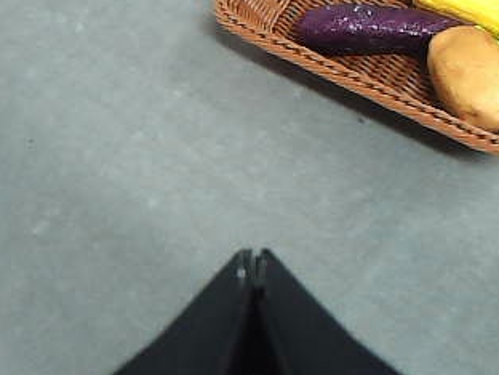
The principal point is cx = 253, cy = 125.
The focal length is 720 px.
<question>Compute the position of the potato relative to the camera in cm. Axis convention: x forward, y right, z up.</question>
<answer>(53.1, 16.3, 3.3)</answer>
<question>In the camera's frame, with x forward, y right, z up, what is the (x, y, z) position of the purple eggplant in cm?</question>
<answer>(59.1, 6.6, 7.9)</answer>
